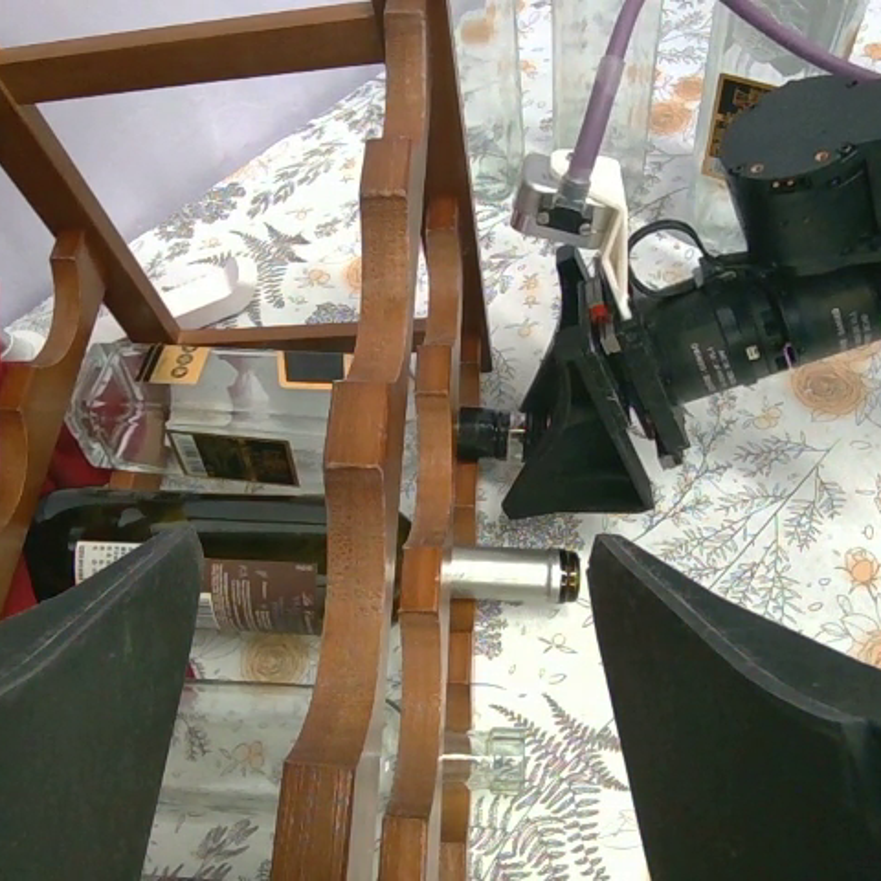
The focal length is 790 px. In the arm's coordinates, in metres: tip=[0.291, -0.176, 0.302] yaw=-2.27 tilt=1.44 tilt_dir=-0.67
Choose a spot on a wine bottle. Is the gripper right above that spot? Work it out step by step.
Wine bottle: pixel (261, 533)
Spot straight below the gripper: (503, 797)
Offset right in the image ~ -0.114 m
Offset up in the image ~ 0.120 m
Image right, in the arm's axes = (cos(yaw), sin(yaw)) = (cos(-2.27), sin(-2.27)) = (-0.644, -0.765)
Image up, in the arm's axes = (-sin(yaw), cos(yaw)) = (0.765, -0.644)
Move = offset right * image right + offset up * image up = -0.114 * (-0.644, -0.765) + 0.120 * (0.765, -0.644) = (0.165, 0.010) m
Target = tip + move = (0.291, -0.176) + (0.165, 0.010) = (0.456, -0.166) m
Distance to move = sqrt(0.165**2 + 0.010**2) = 0.165 m
Lined up (within 0.02 m)? 0.165 >= 0.02, so no
